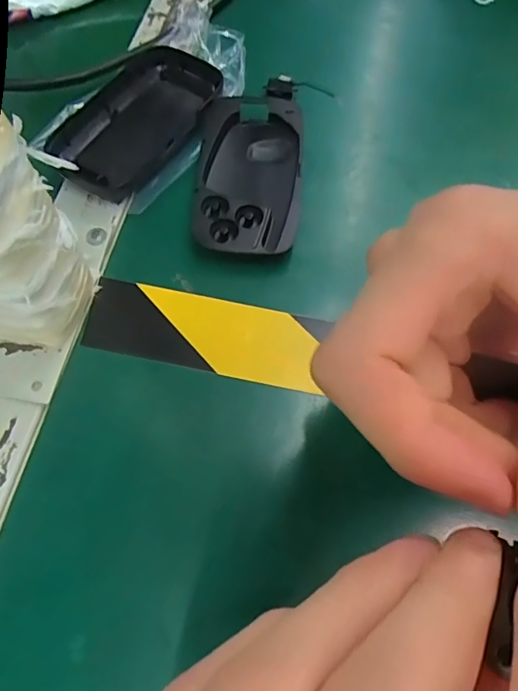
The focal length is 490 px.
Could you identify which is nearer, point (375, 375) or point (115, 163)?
point (375, 375)

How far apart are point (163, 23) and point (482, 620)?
37.9 cm

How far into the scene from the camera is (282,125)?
279 millimetres

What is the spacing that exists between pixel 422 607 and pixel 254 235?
191mm

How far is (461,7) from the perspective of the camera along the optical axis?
35.7 centimetres

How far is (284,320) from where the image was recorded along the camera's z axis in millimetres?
240

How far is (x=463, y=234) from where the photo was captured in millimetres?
108

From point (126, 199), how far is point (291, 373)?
0.133 meters

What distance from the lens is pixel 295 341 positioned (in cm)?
23.6

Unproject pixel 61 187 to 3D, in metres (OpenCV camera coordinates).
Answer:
(-0.111, -0.089, 0.274)

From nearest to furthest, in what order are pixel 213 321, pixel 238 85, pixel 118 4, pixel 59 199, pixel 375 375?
pixel 375 375 < pixel 213 321 < pixel 59 199 < pixel 238 85 < pixel 118 4

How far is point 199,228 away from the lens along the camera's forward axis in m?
0.247

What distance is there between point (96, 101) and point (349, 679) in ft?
1.046

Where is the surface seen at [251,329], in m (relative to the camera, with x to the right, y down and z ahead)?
(-0.004, -0.008, 0.239)

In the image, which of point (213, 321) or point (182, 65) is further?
point (182, 65)

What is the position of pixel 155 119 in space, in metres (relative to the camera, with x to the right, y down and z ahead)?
(-0.061, -0.134, 0.288)

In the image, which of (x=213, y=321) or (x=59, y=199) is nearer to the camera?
(x=213, y=321)

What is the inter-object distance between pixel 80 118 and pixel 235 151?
0.313ft

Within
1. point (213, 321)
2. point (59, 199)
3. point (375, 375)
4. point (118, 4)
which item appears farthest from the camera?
point (118, 4)

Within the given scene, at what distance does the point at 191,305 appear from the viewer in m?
0.243

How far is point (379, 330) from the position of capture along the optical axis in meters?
0.106

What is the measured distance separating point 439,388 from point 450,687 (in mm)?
66

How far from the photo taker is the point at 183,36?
0.306 meters
